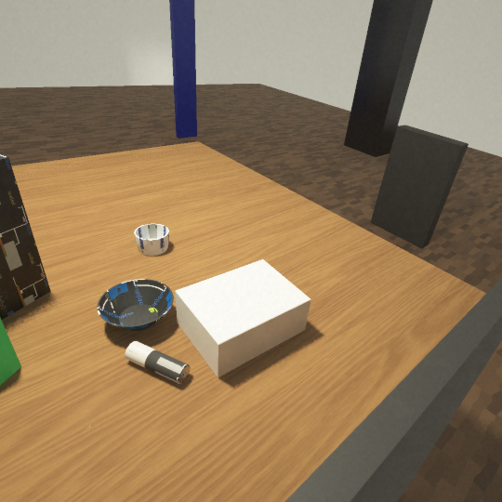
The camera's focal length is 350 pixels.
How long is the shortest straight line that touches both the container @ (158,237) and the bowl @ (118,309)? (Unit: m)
about 0.096 metres
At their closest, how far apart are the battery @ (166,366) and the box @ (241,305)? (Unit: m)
about 0.021 metres
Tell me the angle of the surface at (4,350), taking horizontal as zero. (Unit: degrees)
about 90°
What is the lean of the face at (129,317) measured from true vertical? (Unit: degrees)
about 90°
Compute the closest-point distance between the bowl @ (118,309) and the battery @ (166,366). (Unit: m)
about 0.015 metres
